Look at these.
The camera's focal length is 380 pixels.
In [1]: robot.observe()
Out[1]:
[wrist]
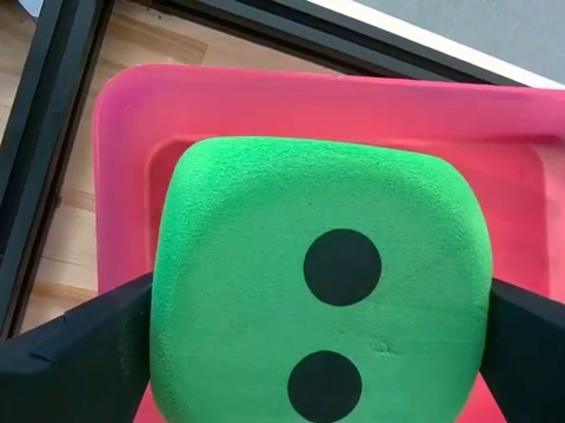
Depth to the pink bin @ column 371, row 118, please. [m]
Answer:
Roughly 0.183 metres.
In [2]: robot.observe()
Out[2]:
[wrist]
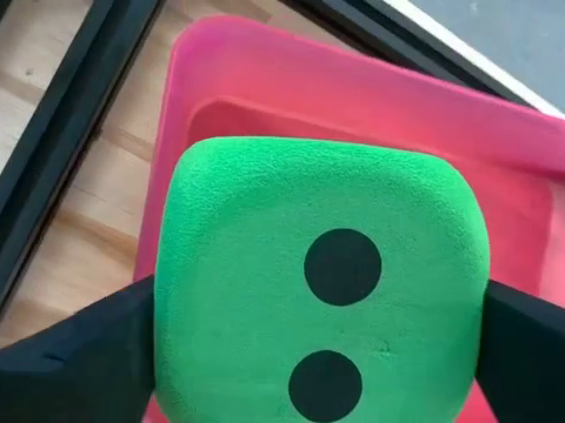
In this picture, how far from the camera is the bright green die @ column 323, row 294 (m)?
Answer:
Roughly 0.083 metres.
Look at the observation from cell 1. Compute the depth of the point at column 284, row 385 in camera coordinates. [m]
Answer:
Roughly 0.083 metres.
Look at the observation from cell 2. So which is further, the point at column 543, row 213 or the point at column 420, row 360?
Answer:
The point at column 543, row 213.
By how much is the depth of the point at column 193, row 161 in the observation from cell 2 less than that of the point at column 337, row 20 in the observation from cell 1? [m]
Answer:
0.113 metres.
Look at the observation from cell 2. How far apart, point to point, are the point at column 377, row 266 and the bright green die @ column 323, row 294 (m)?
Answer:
Roughly 0.013 metres.
